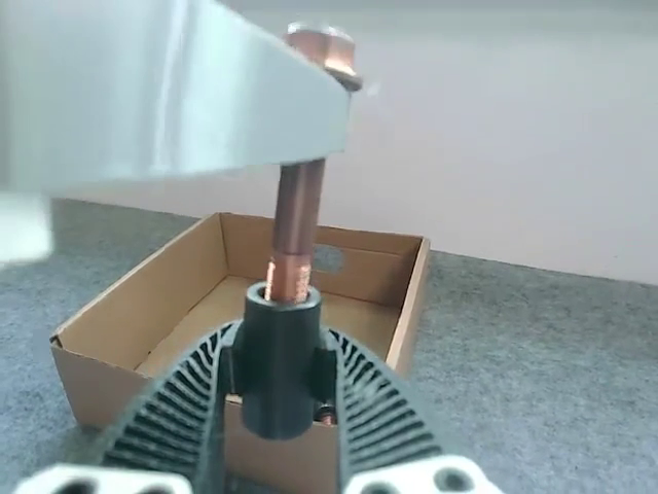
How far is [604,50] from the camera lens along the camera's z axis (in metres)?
0.335

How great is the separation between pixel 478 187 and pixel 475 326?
12.7 centimetres

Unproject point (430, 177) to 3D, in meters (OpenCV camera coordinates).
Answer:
(0.102, -0.057, 0.431)

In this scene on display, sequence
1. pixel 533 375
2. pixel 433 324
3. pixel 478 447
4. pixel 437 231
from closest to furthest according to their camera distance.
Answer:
pixel 478 447 < pixel 533 375 < pixel 433 324 < pixel 437 231

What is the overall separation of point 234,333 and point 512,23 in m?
0.341

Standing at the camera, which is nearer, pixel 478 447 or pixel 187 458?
pixel 187 458

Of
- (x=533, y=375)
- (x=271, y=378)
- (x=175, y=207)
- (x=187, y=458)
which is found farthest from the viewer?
(x=175, y=207)

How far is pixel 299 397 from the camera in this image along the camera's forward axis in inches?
4.35

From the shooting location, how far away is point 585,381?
30.7cm

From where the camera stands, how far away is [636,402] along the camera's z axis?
28.9 cm

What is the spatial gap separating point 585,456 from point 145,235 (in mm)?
482

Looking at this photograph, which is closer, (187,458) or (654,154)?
(187,458)

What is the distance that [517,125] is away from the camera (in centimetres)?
38.2

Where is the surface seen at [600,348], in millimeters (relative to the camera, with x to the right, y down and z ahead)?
(201, 78, 336)

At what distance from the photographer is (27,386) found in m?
0.337

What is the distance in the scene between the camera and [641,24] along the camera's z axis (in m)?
0.318

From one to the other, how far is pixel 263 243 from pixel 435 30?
0.733ft

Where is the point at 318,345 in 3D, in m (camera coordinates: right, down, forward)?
(0.000, 0.025, 0.111)

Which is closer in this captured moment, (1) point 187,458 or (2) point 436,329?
(1) point 187,458

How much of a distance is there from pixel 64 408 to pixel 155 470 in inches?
11.39

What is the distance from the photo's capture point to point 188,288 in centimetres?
38.6

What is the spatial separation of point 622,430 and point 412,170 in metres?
0.256

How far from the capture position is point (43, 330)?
0.395 m
